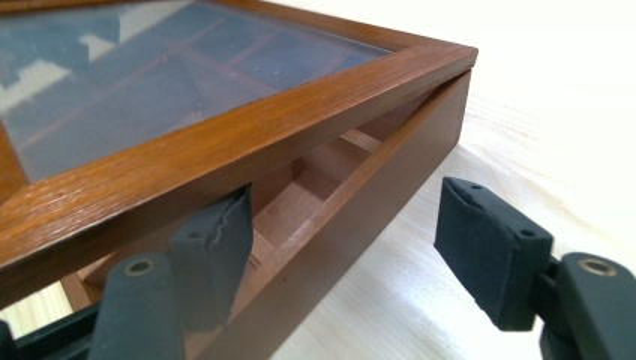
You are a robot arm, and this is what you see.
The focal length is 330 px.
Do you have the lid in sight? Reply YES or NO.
YES.

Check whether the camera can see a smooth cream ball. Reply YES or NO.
NO.

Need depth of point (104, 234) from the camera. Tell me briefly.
6.4 centimetres from the camera.

